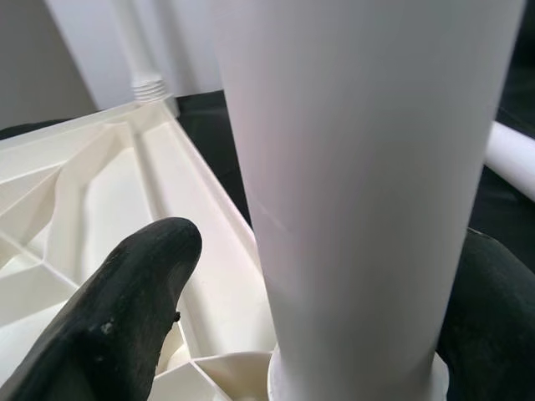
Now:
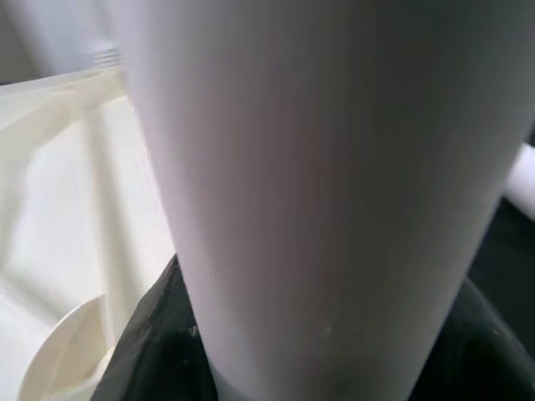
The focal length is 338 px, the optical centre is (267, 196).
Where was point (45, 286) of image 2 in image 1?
hidden
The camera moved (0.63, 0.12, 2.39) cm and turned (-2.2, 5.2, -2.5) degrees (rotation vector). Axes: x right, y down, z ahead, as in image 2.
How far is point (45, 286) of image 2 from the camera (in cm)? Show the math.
Match in image 1: hidden, so can't triangulate
Depth by eye ≈ 20.7 cm
